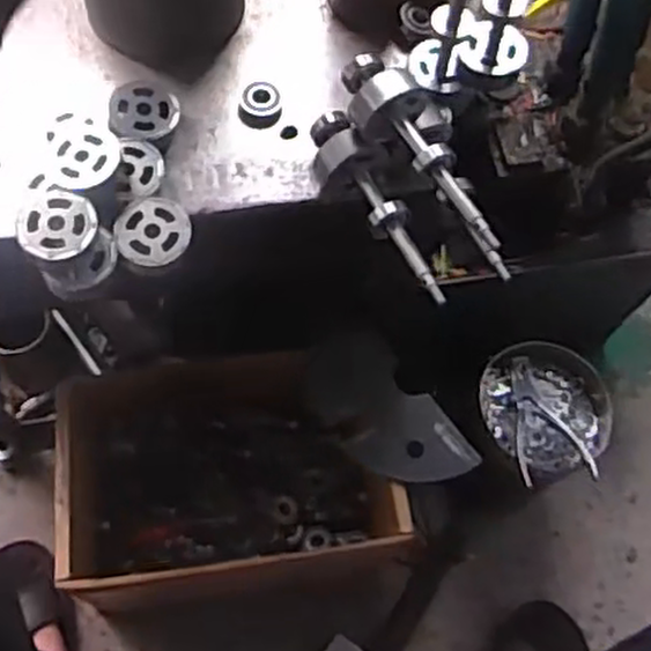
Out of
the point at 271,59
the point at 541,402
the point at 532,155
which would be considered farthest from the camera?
the point at 541,402

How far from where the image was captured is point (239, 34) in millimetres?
701

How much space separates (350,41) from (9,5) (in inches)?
15.19

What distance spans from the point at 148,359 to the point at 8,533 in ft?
0.793

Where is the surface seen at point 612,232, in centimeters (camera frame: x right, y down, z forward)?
(26.3, -8.7, 79.7)

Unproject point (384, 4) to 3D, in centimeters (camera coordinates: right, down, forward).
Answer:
(4.8, -26.7, 69.0)

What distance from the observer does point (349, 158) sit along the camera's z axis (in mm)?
606

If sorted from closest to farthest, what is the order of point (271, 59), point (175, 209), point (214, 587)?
point (175, 209) < point (271, 59) < point (214, 587)

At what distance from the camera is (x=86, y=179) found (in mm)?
577

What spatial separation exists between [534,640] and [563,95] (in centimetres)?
55.5

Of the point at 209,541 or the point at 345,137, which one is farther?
the point at 209,541

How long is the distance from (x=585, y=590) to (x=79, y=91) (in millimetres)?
768

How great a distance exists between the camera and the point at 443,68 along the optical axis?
0.665 meters

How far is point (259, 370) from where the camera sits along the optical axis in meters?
0.951

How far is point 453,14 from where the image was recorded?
2.010ft

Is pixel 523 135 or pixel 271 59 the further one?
pixel 523 135

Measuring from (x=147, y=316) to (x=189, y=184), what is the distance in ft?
1.337

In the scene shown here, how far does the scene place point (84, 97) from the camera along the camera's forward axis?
65.9cm

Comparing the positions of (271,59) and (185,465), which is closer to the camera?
(271,59)

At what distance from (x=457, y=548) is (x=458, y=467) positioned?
0.711 ft

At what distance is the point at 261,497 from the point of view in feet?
3.054

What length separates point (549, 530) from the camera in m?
1.035

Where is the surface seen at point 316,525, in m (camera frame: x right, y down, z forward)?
(-0.011, 0.205, 0.927)
